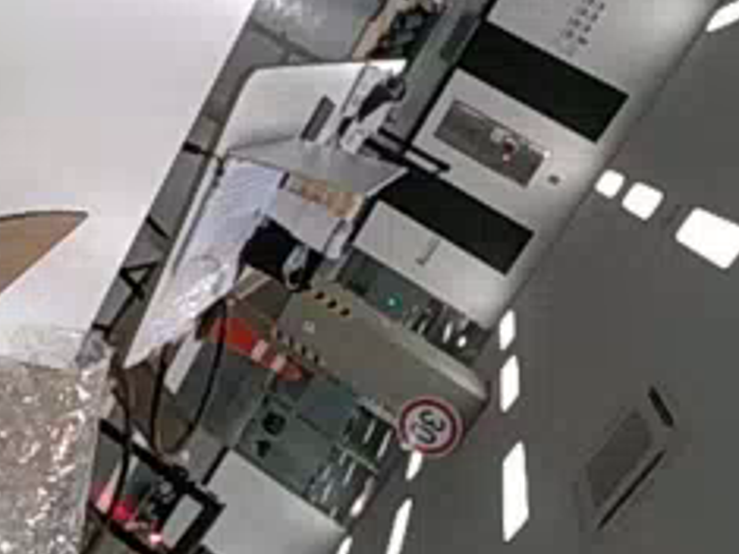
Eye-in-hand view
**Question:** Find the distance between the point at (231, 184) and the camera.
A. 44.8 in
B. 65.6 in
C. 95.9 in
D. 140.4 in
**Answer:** A.

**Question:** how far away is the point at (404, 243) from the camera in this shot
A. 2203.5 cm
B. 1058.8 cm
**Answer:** B.

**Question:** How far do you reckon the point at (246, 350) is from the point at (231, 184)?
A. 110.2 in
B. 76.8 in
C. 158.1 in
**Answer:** C.

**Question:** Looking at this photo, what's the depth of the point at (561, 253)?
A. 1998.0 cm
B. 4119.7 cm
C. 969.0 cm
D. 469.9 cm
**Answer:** C.

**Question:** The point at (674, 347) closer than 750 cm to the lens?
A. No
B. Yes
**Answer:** B.

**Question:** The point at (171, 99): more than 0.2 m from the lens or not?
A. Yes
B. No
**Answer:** A.

